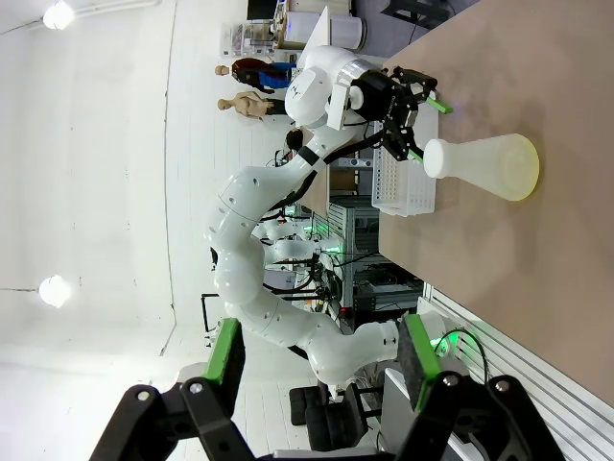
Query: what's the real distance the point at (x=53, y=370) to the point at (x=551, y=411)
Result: About 4.86 metres apart.
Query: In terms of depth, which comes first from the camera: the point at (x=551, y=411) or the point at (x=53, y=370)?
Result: The nearer one is the point at (x=551, y=411).
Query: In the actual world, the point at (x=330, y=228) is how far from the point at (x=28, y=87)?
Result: approx 5.44 metres
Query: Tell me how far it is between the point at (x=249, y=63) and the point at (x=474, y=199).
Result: Looks like 4.06 metres.
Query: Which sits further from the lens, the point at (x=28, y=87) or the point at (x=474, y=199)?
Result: The point at (x=28, y=87), I'd say.
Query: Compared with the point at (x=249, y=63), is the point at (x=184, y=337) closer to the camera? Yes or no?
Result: no
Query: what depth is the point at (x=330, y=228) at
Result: 2.21 metres, roughly.
